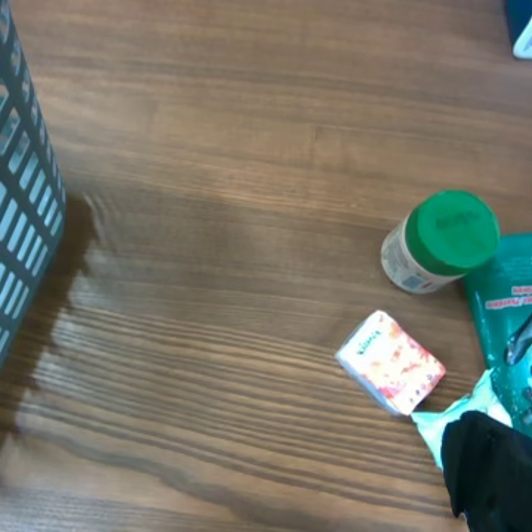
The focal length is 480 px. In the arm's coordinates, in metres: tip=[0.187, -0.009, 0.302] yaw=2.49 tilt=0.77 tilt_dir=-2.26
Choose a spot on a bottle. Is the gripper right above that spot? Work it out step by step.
Bottle: pixel (441, 243)
Spot straight below the gripper: (206, 426)
Error right in the image ~ 0.176 m
Error up in the image ~ 0.135 m
Image right, in the arm's axes = (cos(yaw), sin(yaw)) = (cos(2.49), sin(2.49)) = (-0.795, 0.606)
Image up, in the arm's axes = (-sin(yaw), cos(yaw)) = (-0.606, -0.795)
Move = error right * image right + error up * image up = 0.176 * (-0.795, 0.606) + 0.135 * (-0.606, -0.795) = (-0.222, -0.001) m
New position = tip + move = (0.187, -0.009) + (-0.222, -0.001) = (-0.035, -0.010) m
Distance to move = sqrt((-0.222)**2 + (-0.001)**2) = 0.222 m
Lined up (within 0.02 m)? 0.222 >= 0.02, so no
